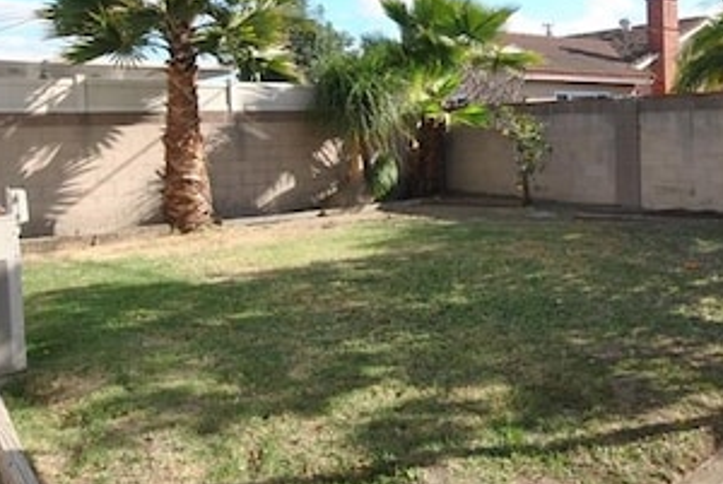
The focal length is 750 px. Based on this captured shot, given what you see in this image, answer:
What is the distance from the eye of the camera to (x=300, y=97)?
11.6m

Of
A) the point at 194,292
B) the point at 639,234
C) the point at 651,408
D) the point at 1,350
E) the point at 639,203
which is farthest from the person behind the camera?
the point at 639,203

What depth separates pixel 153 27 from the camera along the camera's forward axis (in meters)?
9.08

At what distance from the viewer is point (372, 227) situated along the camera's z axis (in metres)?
9.70

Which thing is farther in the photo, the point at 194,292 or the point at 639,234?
the point at 639,234

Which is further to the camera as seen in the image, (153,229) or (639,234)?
(153,229)

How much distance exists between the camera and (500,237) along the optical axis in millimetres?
8388

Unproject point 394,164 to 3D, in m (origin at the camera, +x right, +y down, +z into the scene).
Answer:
(0.55, -1.27, 12.03)

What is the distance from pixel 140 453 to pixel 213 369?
102cm

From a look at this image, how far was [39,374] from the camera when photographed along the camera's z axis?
4.65m

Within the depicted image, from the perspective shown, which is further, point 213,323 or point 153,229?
point 153,229

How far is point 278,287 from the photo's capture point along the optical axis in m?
6.47

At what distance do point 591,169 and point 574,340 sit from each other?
6.67m

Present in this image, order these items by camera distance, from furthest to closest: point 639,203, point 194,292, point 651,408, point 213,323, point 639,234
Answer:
point 639,203 > point 639,234 > point 194,292 > point 213,323 > point 651,408

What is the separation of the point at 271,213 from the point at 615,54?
19.6m

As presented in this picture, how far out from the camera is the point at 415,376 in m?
4.16

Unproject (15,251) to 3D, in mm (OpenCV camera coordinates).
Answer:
(-1925, 26, 4447)

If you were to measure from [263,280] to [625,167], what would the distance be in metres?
5.81

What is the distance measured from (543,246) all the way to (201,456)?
501cm

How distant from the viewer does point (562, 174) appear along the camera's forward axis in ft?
36.4

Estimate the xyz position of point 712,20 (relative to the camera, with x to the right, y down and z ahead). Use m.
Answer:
(4.79, -3.01, 9.52)

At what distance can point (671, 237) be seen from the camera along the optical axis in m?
7.93

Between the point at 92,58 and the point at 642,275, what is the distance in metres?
6.80
